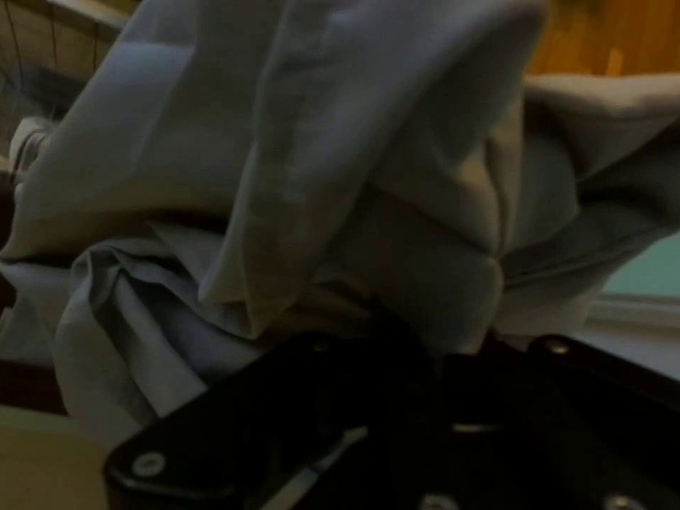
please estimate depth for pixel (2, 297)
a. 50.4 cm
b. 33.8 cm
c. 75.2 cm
a
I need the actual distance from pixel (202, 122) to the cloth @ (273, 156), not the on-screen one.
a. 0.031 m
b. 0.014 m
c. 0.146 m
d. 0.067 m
a
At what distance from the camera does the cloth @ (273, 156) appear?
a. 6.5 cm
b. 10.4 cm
b
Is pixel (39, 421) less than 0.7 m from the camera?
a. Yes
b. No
a
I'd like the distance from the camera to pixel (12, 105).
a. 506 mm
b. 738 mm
a
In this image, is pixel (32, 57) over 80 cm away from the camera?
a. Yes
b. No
b
